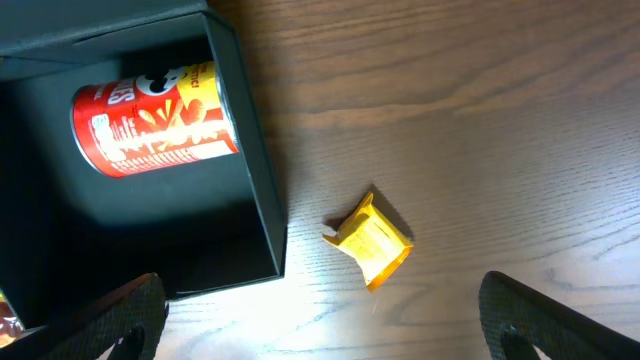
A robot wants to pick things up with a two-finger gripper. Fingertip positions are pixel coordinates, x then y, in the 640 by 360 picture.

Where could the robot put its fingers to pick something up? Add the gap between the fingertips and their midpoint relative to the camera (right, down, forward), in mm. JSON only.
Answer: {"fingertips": [[343, 259], [402, 215]], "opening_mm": 71, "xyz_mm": [53, 57, 312]}

